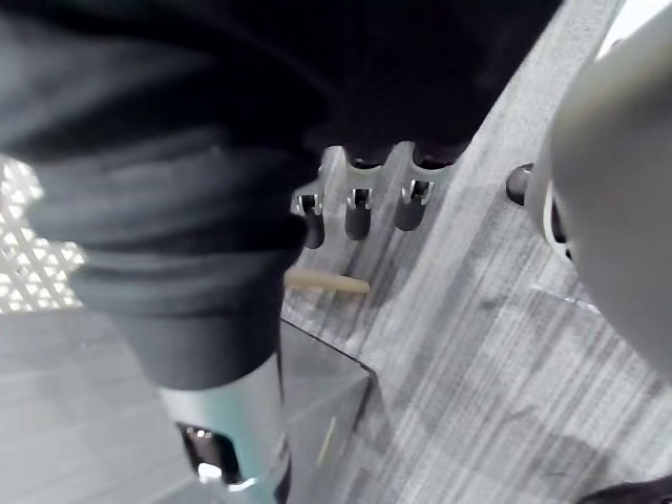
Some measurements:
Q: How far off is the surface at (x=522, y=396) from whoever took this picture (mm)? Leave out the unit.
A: 532
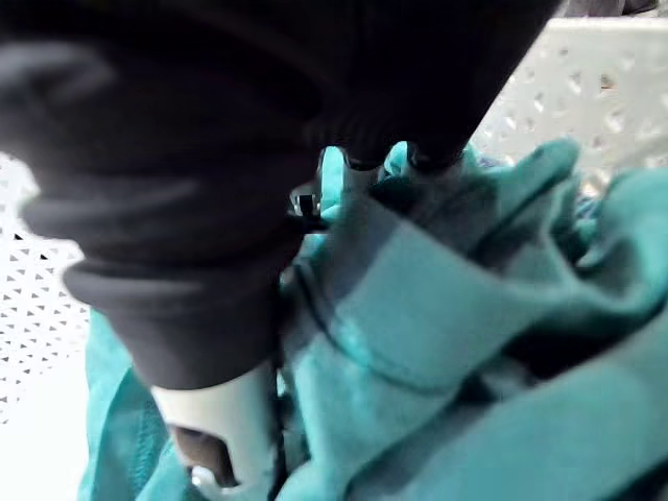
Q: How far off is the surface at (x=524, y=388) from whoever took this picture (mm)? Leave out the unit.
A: 62
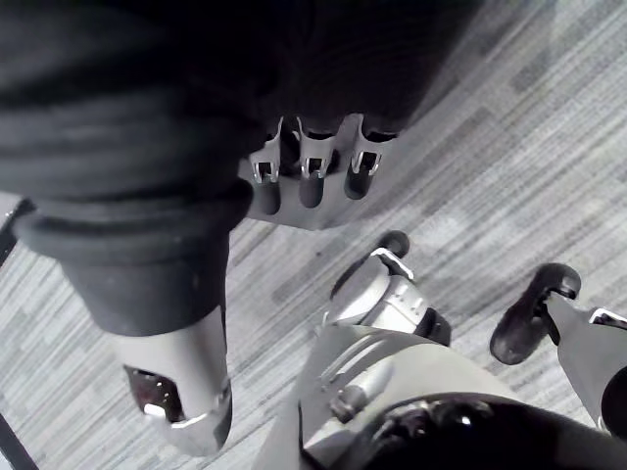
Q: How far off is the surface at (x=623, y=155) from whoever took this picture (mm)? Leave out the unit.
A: 488
